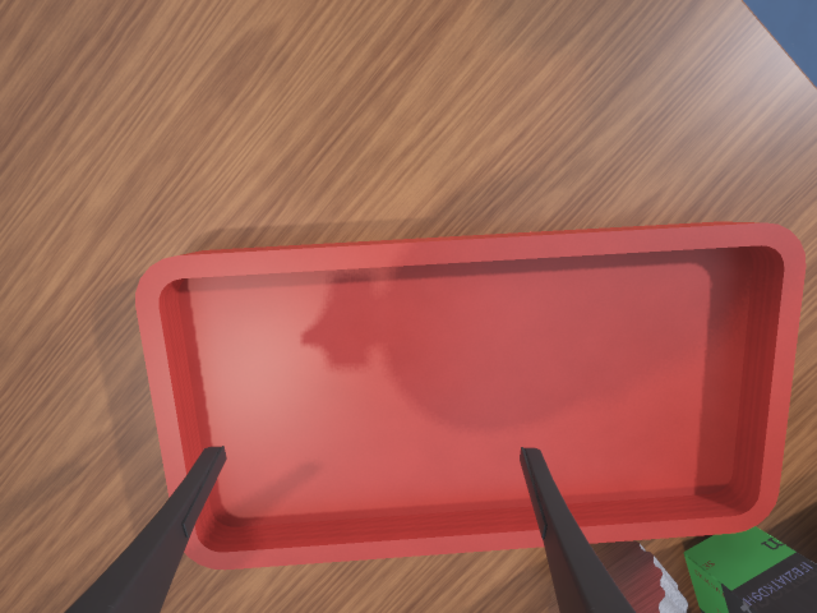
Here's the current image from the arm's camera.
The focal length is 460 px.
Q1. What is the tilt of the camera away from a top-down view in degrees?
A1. 12

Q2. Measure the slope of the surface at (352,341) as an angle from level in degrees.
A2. 0

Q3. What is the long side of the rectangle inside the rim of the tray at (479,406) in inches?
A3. 8.3

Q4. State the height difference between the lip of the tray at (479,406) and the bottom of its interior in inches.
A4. 0.6

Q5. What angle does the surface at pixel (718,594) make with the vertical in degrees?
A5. 11

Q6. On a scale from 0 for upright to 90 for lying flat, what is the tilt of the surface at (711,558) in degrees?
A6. 0

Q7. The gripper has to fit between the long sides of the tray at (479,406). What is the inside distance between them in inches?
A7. 4.0

